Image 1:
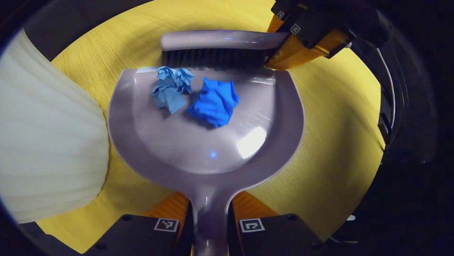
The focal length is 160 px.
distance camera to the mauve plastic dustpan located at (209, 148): 6.4 in
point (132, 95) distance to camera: 6.0 in
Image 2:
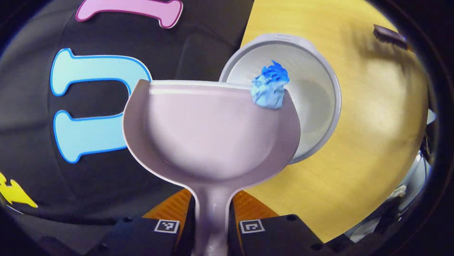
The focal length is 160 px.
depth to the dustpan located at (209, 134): 6.6 in
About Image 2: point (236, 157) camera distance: 6.4 in
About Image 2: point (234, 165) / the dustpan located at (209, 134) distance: 1.8 in
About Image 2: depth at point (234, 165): 6.2 in
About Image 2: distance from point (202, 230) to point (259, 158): 4.0 in
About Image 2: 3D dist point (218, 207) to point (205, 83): 6.0 in
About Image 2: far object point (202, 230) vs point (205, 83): point (205, 83)
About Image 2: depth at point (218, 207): 4.0 in
